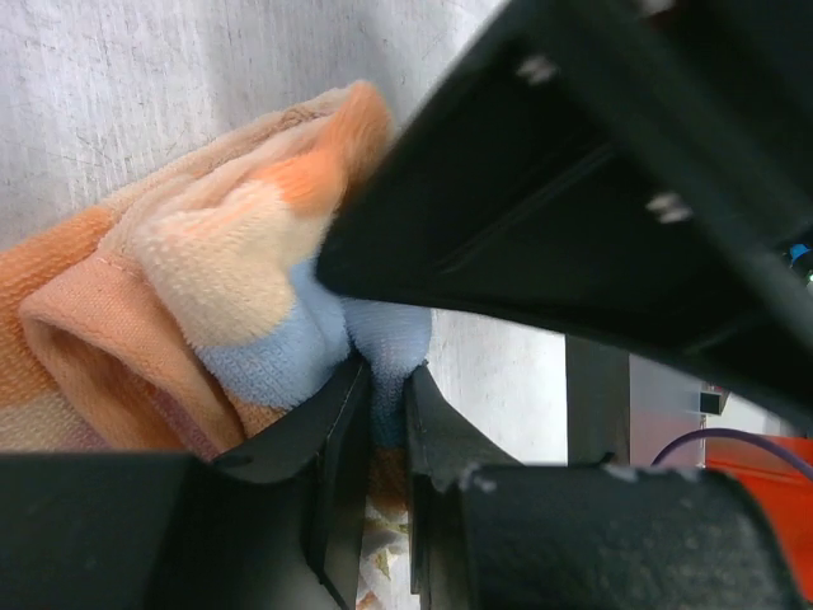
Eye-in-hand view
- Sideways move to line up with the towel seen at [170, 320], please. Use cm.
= left: 4
